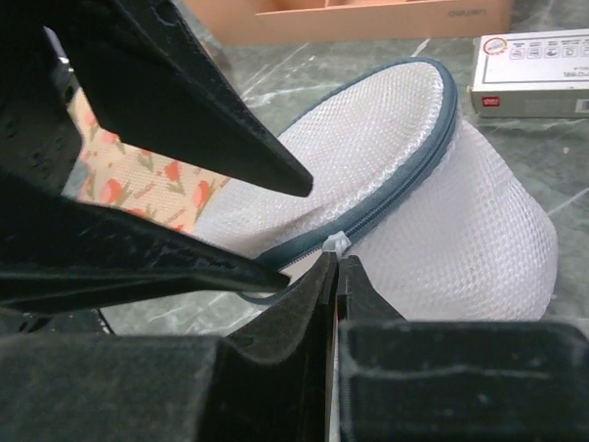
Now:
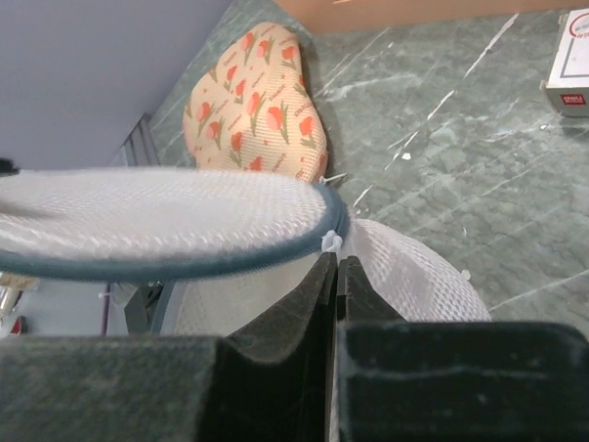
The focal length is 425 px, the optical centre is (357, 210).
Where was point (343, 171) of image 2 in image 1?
hidden
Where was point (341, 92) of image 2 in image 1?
[263, 99]
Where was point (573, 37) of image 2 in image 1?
[487, 54]
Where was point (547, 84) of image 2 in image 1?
[473, 88]
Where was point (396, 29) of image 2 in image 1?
[315, 45]
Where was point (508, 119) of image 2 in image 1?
hidden
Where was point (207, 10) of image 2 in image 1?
hidden
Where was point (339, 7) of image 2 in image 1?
[260, 19]
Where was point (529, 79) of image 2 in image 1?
hidden
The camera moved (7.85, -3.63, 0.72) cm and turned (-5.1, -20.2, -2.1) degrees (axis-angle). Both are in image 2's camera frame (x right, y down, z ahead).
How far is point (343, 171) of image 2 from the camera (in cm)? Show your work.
Same point in image 1: hidden, so can't triangulate
Depth ≈ 38.2 cm
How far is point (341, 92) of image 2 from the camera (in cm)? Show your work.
Same point in image 1: (263, 99)
Lens distortion: small
With the camera's turn undone = (263, 99) rotated by (5.1, 20.2, 2.1) degrees = (419, 58)
Parallax in x = 419 − 341 = 78 px
Pixels from centre = 419 − 357 = 62 px
Depth = (focal length × move right − pixels from centre × move ahead) ÷ parallax = (425 × 7.85 − 62 × 0.72) ÷ 78 = (3336.25 − 44.64) ÷ 78 = 3291.61 ÷ 78 = 42.2 cm
